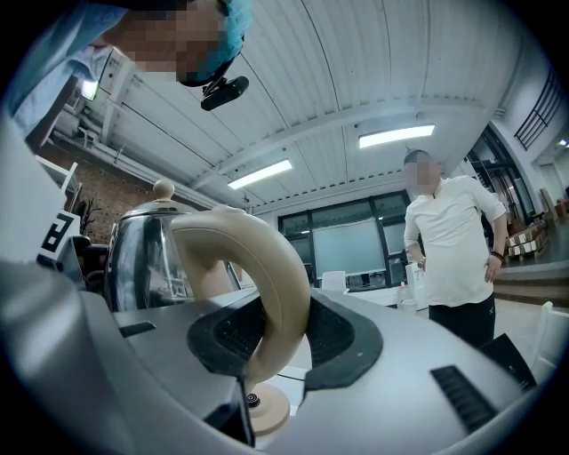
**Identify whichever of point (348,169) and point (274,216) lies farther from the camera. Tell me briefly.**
It's point (274,216).

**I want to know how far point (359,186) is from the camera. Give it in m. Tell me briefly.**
That's 2.91 m.

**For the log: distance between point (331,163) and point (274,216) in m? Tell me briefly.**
Looks like 2.17 m.

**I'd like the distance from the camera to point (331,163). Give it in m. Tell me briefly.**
The depth is 2.41 m.

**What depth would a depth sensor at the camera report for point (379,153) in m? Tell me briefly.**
Approximately 2.10 m.

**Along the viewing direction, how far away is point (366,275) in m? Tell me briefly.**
Estimated at 2.68 m.

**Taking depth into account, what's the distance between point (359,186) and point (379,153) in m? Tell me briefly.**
I'd say 0.93 m.

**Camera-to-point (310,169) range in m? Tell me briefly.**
2.59 m or so.

